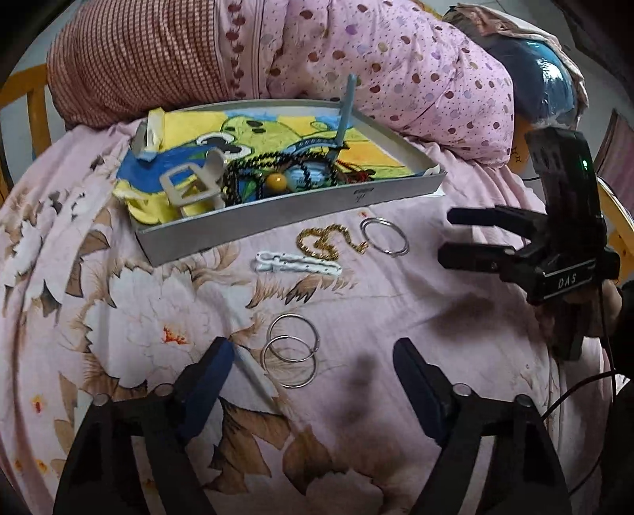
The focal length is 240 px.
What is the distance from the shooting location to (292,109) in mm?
335

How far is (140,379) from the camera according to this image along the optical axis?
90mm

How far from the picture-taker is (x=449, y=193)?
0.31m

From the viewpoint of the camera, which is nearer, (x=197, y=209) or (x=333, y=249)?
(x=197, y=209)

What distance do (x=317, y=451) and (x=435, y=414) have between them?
2.34 inches

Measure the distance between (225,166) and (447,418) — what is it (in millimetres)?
190

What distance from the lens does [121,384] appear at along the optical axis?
0.09 metres

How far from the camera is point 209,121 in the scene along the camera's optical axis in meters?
0.27

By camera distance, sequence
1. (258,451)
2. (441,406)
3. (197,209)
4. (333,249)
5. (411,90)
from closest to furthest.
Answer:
(441,406), (258,451), (197,209), (333,249), (411,90)

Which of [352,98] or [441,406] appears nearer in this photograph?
[441,406]

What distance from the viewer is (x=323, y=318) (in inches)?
5.52

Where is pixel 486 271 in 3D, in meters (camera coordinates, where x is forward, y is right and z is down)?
(0.121, 0.106, -0.003)

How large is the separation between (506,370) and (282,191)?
0.783 feet

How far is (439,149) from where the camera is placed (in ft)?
1.32

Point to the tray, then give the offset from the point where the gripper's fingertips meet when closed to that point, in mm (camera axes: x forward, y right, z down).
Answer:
(277,209), offset (38, -25, -82)

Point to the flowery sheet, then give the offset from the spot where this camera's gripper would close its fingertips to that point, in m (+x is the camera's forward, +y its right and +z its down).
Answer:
(119,293), offset (-0.016, -0.119, -0.024)

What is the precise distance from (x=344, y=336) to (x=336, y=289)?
33mm

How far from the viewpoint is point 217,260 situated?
0.15 meters

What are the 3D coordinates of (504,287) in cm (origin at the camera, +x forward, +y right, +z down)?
(19.5, 19.8, 1.2)
